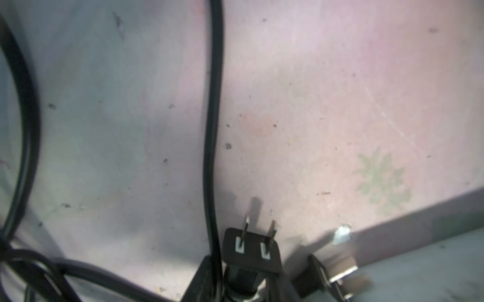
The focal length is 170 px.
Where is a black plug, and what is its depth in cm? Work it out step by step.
Pixel: (251, 256)
Opposite edges: (223, 260), (279, 255)
Apparent size = √((279 - 223)² + (260 - 255)²) = 56 px
Physical size ≈ 2.7 cm
Distance from the camera = focal length × physical size / apparent size = 170 × 2.7 / 56 = 8.2 cm
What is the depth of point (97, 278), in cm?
10.0
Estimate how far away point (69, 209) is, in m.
0.089
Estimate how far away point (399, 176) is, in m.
0.077
